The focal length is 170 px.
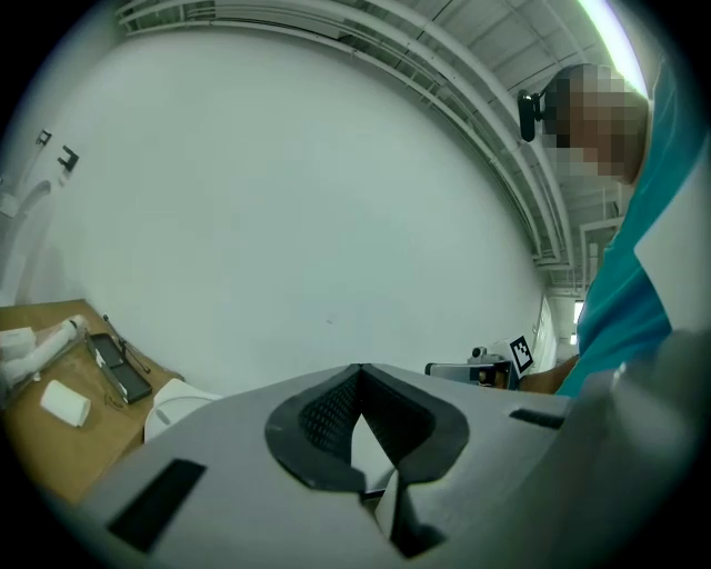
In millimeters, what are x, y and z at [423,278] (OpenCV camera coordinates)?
(307, -19, 738)

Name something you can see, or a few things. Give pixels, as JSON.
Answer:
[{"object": "toilet", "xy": [176, 406]}]

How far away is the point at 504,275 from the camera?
43.30 inches

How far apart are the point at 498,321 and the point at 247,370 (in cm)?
154.9

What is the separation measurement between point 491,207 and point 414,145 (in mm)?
823

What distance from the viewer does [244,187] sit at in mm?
472

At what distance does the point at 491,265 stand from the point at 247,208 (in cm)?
142.9

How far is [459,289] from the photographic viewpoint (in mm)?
841

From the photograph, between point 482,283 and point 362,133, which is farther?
point 482,283

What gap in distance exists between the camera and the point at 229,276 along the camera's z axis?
0.46 m

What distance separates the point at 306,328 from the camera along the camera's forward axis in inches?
21.30

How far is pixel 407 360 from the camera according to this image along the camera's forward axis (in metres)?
0.69

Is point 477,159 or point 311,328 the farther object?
point 477,159

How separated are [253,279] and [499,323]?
5.155ft

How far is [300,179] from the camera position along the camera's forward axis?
0.55 meters

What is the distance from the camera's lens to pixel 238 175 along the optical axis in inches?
18.13

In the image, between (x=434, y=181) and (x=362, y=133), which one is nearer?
(x=362, y=133)

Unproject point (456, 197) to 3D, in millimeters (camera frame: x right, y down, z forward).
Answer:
(605, -521, 874)
